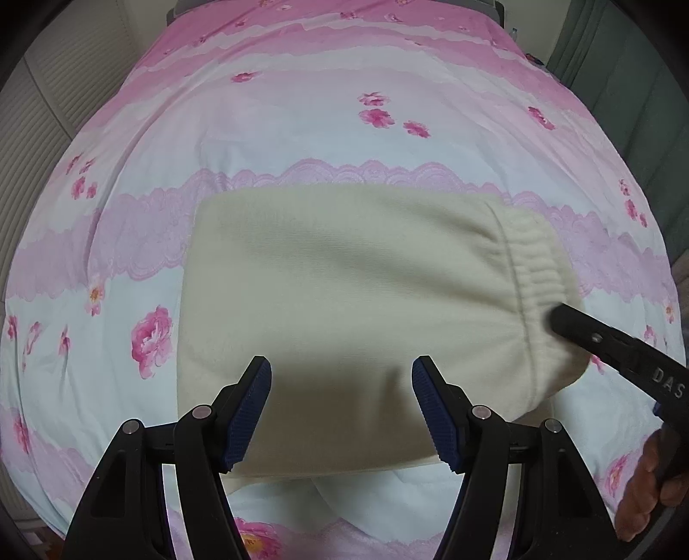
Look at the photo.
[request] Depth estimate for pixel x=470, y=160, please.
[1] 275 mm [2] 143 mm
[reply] [1]
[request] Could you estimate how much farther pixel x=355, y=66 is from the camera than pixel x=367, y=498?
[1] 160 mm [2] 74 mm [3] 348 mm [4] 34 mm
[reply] [1]
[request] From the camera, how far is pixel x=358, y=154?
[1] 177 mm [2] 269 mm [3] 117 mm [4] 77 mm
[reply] [2]
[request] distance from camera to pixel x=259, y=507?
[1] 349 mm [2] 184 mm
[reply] [2]
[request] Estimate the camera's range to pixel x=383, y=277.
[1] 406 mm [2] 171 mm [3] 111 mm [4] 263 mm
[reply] [2]
